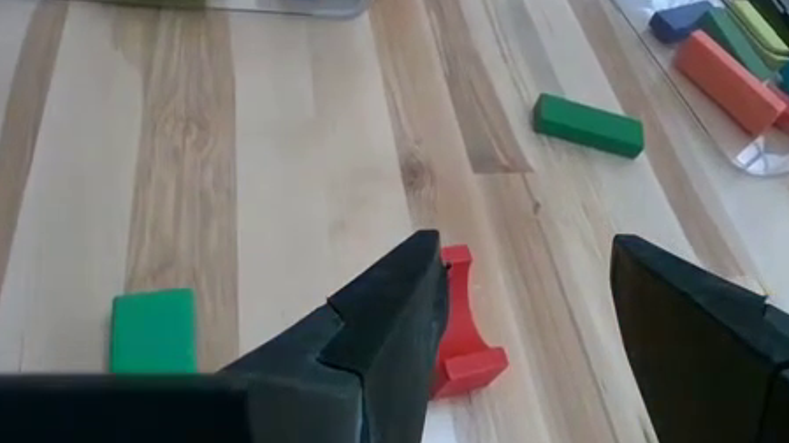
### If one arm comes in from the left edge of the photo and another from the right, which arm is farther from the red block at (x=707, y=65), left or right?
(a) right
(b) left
(b)

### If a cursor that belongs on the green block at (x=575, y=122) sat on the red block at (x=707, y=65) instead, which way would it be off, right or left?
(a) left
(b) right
(b)

